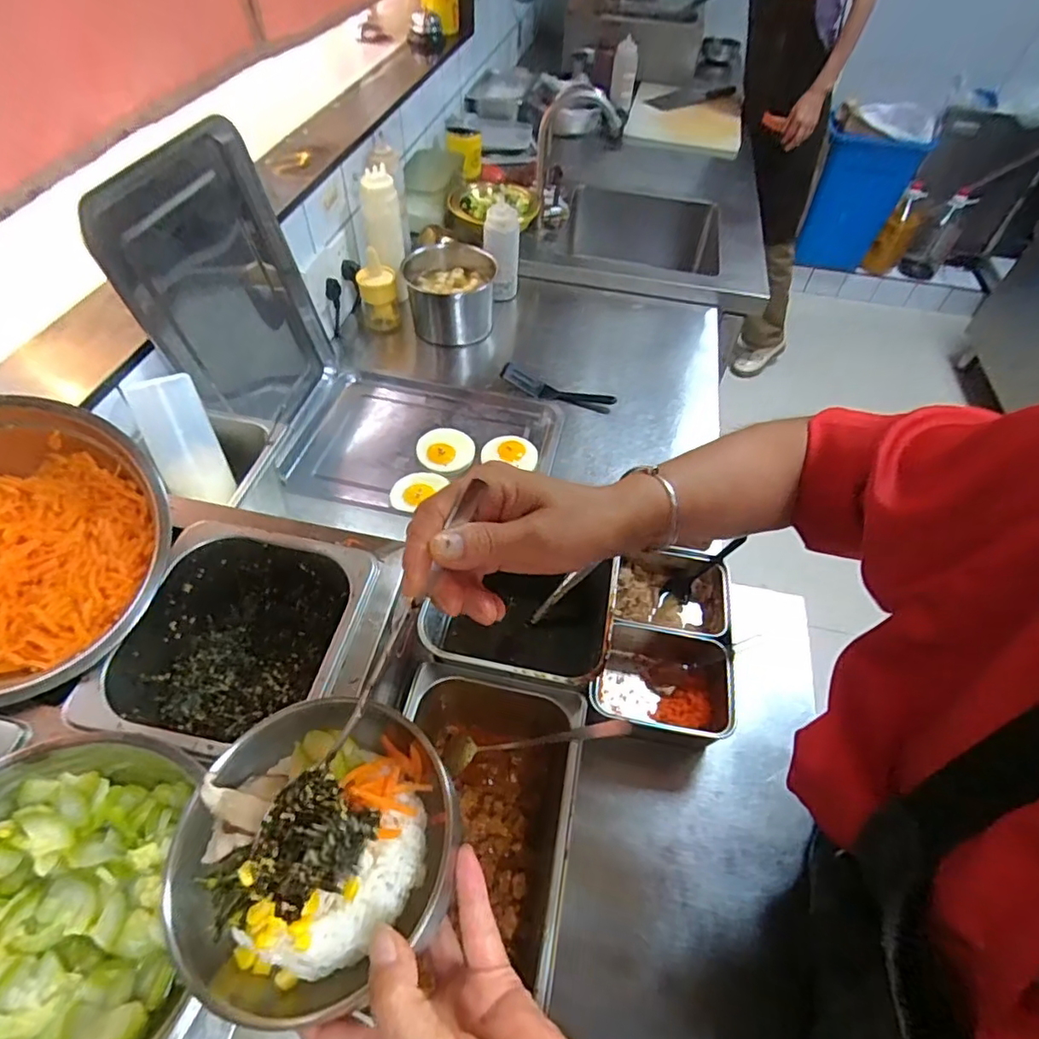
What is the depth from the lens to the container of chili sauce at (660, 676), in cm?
60.4
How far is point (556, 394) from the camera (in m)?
0.96
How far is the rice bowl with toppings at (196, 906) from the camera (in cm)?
28.1
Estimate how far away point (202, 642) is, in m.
0.40
